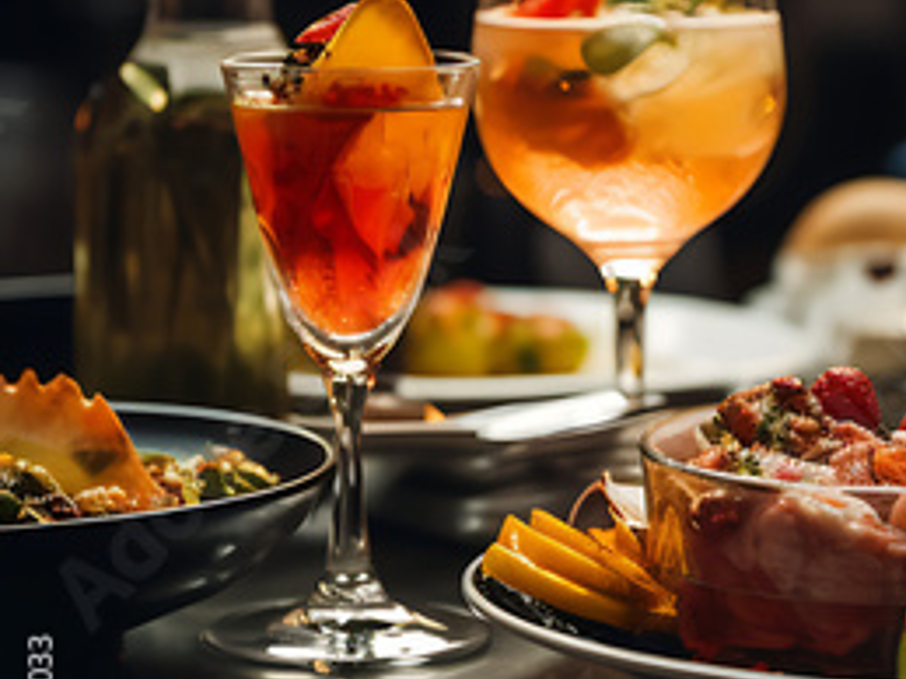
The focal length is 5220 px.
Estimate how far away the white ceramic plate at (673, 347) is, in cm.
178.2
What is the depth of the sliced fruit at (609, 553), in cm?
138.4
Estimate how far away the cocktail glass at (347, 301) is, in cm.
141.4
